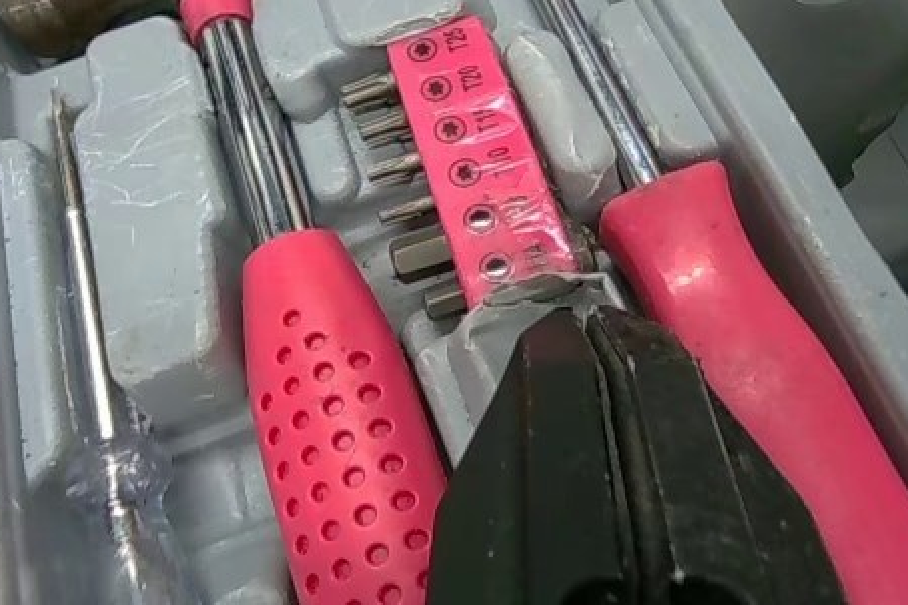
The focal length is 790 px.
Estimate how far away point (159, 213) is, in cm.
10.7
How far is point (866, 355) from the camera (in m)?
0.09
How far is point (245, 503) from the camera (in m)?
0.10
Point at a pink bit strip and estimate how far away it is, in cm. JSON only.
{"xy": [470, 153], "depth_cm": 10.5}
